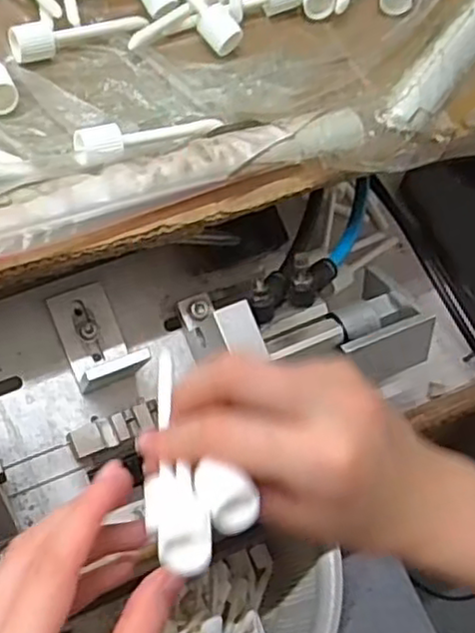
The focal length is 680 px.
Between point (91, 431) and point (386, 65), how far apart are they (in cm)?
27.0

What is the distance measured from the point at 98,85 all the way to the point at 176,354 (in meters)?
0.160

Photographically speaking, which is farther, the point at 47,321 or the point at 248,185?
the point at 47,321

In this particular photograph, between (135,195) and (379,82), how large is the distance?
0.168 meters

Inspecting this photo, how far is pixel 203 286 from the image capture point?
1.455 feet

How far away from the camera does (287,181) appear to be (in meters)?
0.376

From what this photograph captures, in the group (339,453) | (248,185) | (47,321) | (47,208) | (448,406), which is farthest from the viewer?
(448,406)

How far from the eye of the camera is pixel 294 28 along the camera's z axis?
0.434m

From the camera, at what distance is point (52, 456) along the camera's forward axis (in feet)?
1.284

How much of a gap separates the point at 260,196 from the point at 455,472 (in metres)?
0.173

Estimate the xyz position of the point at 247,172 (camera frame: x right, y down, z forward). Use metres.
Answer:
(0.005, -0.073, 0.365)

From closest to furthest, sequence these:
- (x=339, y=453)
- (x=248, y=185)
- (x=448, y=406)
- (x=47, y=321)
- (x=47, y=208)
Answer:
(x=339, y=453) < (x=47, y=208) < (x=248, y=185) < (x=47, y=321) < (x=448, y=406)

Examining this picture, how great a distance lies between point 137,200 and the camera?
1.120 feet

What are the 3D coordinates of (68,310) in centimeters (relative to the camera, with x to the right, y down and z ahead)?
(-10.2, -0.4, 40.9)

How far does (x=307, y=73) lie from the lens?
41.9 centimetres

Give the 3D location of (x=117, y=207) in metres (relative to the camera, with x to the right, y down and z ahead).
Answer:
(-0.059, -0.053, 0.338)

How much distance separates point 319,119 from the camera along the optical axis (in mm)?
383

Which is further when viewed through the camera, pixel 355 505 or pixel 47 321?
pixel 47 321

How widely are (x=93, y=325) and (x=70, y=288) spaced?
0.029 metres

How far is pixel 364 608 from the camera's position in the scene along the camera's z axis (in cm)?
57.5

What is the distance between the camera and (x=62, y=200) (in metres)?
0.334

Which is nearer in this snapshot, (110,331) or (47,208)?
(47,208)

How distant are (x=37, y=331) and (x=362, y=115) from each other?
8.62 inches
